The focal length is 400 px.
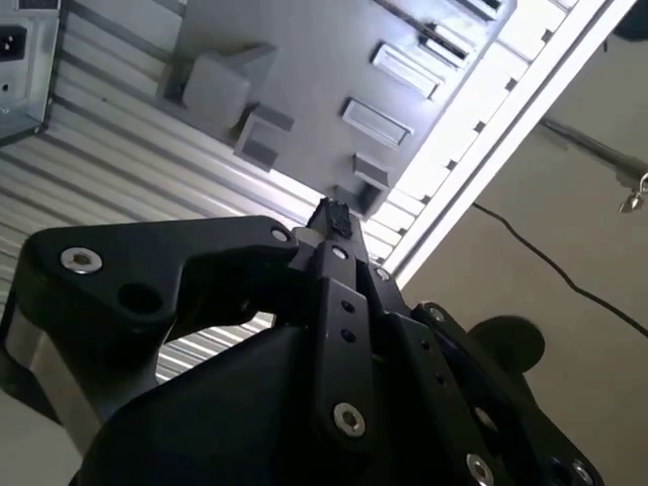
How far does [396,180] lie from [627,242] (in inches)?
50.63

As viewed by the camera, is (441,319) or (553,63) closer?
(441,319)

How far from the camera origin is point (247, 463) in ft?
0.186

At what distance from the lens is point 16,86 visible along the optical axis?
31.8 cm

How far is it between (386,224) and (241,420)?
0.345 metres

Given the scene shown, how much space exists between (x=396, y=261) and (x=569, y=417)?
181.3cm

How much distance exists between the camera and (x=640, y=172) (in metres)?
0.441

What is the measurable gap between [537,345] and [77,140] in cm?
161.0

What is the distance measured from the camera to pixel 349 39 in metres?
0.305

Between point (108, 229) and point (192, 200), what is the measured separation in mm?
326

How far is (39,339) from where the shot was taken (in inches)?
2.68

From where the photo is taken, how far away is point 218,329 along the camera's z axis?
474 millimetres

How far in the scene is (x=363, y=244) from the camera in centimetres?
14.1

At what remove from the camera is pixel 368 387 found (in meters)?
0.072

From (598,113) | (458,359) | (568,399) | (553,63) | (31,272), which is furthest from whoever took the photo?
(568,399)

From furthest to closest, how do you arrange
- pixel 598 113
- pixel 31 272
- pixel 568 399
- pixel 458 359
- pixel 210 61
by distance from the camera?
pixel 568 399
pixel 598 113
pixel 210 61
pixel 458 359
pixel 31 272

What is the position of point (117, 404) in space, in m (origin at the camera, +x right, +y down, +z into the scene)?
(-0.032, 0.025, 0.062)

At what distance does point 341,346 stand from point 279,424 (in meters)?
0.020

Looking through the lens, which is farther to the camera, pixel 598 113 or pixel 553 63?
pixel 598 113

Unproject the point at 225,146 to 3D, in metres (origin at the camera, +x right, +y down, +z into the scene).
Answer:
(-0.088, -0.087, 0.362)

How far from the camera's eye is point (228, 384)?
6.7cm

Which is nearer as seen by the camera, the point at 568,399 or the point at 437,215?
the point at 437,215

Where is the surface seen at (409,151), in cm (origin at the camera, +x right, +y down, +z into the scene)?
(7.5, -7.9, 34.6)
